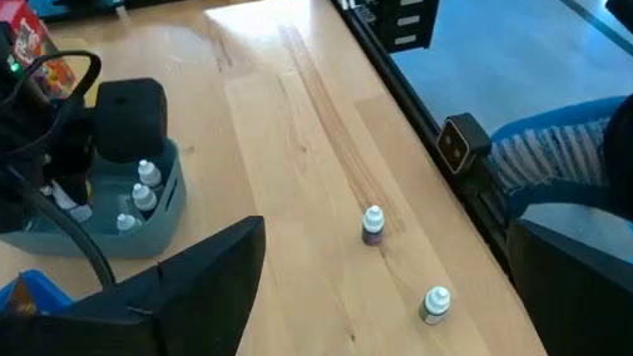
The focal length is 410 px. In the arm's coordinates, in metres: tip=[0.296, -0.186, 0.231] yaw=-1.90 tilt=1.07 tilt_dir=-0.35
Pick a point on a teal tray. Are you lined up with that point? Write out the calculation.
Teal tray: pixel (44, 240)
Spot straight below the gripper: below the picture
Gap right in the picture: about -0.246 m
Gap up in the picture: about 0.107 m
Picture right, in the arm's axes = (cos(yaw), sin(yaw)) = (cos(-1.90), sin(-1.90)) = (-0.323, -0.946)
Picture up, in the arm's axes = (-sin(yaw), cos(yaw)) = (0.946, -0.323)
Move = gap right * picture right + gap up * picture up = -0.246 * (-0.323, -0.946) + 0.107 * (0.946, -0.323) = (0.181, 0.198) m
Target = tip + move = (0.296, -0.186) + (0.181, 0.198) = (0.477, 0.012) m
Distance to move = sqrt(0.181^2 + 0.198^2) = 0.268 m
Lined up (within 0.02 m)? 0.268 >= 0.02, so no
